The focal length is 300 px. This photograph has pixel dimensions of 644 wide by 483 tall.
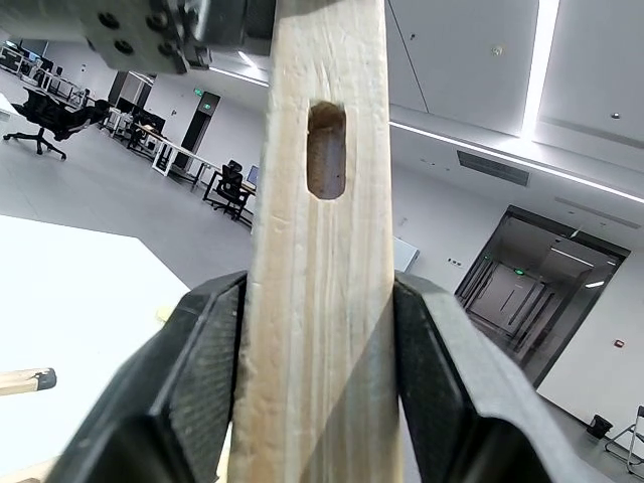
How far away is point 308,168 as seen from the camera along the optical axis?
10.0 centimetres

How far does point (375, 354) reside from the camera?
0.080m

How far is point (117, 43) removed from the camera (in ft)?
0.408

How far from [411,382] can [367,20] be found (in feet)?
0.381

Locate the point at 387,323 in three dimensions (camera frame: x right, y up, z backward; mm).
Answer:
(19, -18, -83)

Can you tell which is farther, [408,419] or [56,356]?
[56,356]

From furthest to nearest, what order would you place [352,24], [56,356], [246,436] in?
[56,356] → [352,24] → [246,436]

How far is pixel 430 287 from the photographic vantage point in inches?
3.17

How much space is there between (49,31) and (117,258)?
0.629 meters

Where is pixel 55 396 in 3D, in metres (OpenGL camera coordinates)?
(-0.280, -0.146, -0.321)

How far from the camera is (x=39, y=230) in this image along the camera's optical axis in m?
0.588

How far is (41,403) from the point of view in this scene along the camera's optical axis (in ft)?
1.006

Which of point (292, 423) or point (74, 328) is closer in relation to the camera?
point (292, 423)

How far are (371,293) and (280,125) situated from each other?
0.058m

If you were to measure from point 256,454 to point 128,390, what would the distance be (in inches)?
1.35

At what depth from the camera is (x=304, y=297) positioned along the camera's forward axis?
83 millimetres

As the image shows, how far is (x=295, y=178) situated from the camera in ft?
0.300

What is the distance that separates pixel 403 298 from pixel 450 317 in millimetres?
15

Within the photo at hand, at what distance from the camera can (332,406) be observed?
0.076 metres

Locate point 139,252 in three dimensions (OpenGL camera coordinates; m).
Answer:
(-0.433, 0.017, -0.735)

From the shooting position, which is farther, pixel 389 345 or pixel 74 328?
pixel 74 328

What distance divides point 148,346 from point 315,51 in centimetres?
10.0

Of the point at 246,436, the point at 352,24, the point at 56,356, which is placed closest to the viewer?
the point at 246,436
